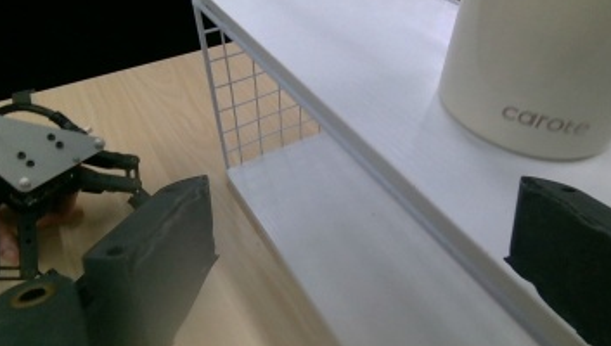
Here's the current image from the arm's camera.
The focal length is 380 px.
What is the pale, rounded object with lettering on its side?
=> It is a cream-coloured container, perhaps a cup or canister, with "carote" printed on it.
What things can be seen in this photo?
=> A shelf, a container, a table, black gripper fingers, part of a robotic device and part of a hand.
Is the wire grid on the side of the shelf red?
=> No, it's white.
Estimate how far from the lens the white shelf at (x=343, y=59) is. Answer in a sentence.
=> The photo places the white shelf at (x=343, y=59) at a depth of 20 cm.
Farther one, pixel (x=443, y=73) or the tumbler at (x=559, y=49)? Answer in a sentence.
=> Comparing how far pixel (x=443, y=73) and the tumbler at (x=559, y=49) are from the camera, the farther is pixel (x=443, y=73).
